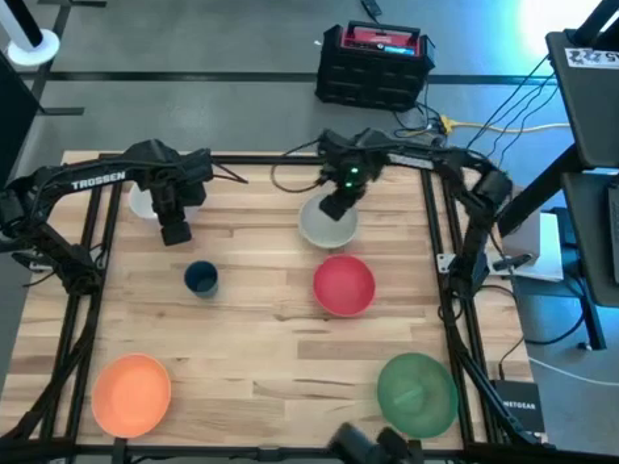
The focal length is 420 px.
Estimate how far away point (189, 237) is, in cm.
89.5
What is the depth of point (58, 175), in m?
0.683
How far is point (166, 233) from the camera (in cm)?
88.3
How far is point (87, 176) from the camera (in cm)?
69.8
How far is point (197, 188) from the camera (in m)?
0.917
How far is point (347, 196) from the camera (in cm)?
100.5
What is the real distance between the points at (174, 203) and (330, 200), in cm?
36.1
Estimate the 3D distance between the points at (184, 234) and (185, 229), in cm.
1.2
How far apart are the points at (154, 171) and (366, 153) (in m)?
0.409
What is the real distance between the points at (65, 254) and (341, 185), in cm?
62.6
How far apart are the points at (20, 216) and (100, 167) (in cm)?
14.8
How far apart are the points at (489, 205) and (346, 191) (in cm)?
34.4
